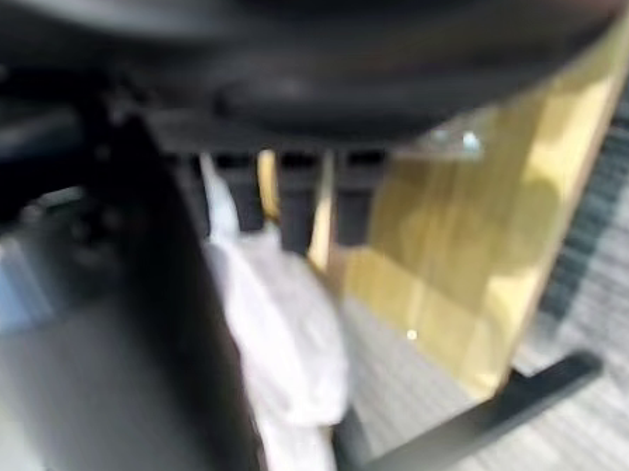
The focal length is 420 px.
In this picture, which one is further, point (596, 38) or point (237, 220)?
point (237, 220)

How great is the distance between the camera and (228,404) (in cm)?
7.3

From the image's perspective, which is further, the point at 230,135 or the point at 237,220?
the point at 237,220

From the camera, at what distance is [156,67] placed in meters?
0.049

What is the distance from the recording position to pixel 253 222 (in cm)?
19.3

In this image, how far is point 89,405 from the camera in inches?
2.27

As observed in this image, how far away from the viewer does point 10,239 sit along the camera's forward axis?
48mm

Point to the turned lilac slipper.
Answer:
(294, 360)

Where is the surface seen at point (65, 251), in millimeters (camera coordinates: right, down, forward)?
(-31, 2, 50)

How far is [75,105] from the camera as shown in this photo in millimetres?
52

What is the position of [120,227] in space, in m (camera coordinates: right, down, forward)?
(-0.026, -0.001, 0.054)

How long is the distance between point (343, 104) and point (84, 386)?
0.052 m

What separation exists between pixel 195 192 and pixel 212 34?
100 mm

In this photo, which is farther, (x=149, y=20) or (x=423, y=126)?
(x=423, y=126)

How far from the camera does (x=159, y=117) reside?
0.060m

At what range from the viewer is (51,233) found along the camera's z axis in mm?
50

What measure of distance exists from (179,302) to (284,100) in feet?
0.107

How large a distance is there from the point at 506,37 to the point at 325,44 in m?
0.021
